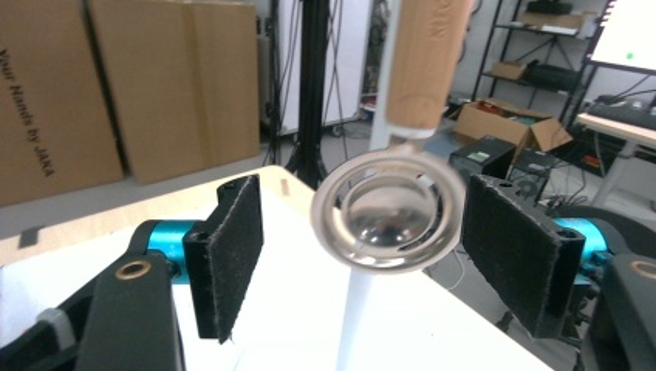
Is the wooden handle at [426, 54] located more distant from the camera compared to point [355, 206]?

No

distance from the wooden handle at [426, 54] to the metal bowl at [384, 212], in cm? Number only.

7

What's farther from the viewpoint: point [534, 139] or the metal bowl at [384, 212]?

point [534, 139]

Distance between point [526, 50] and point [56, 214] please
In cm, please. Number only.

328

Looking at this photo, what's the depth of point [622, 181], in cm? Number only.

146

